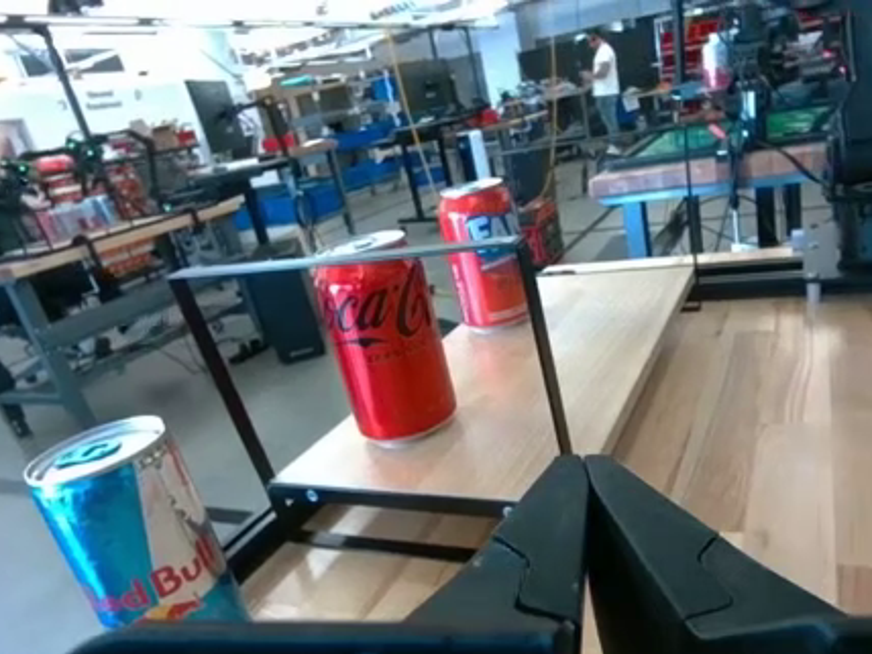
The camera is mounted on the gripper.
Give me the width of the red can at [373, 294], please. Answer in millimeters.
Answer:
Roughly 62 millimeters.
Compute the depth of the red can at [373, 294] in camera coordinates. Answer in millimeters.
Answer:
Depth: 372 millimeters.
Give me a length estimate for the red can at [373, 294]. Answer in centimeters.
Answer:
About 11.2 centimeters, I think.
